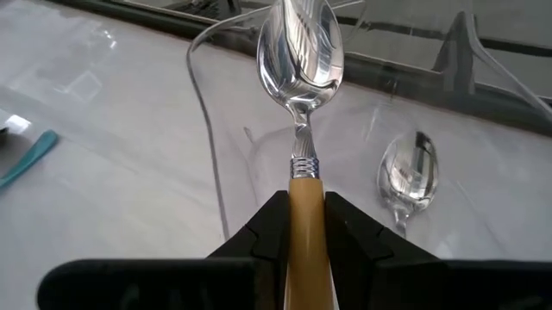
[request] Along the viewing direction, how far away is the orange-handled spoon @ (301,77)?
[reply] 13.5cm
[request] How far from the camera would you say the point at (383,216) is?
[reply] 19.8cm
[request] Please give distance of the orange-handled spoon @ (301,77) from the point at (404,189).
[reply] 12.0cm
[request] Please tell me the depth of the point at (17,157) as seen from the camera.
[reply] 28.4cm
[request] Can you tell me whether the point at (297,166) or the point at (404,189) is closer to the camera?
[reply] the point at (297,166)
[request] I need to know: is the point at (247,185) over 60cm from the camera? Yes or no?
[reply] no
